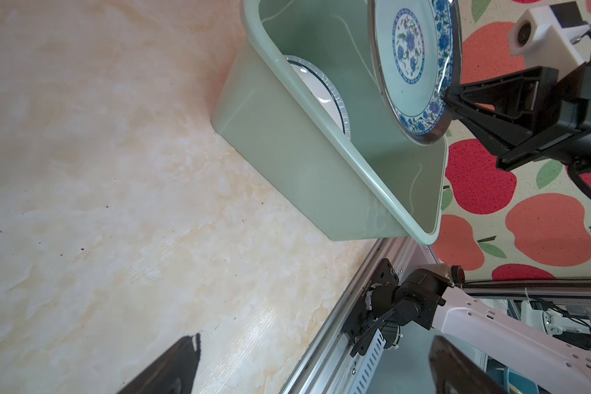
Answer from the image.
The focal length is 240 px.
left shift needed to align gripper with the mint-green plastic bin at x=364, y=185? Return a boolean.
false
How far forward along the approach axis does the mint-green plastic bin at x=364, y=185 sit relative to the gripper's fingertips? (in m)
0.208 metres
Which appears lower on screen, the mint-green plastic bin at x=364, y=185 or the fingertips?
the fingertips
